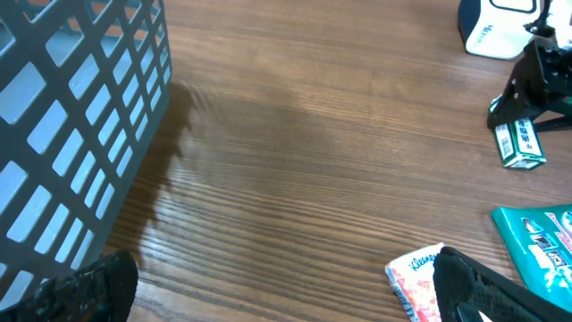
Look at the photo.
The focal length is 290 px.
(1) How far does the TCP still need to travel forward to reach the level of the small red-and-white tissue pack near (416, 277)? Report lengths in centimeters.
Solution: 9.8 centimeters
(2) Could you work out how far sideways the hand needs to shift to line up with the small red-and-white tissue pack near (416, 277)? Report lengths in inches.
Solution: 4.1 inches to the right
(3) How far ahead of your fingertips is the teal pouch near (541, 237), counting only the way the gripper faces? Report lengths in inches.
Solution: 5.7 inches
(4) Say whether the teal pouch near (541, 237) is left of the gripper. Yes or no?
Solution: no
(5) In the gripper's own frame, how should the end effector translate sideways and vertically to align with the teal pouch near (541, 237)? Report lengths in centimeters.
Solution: 24.5 centimeters to the right, 11.5 centimeters down
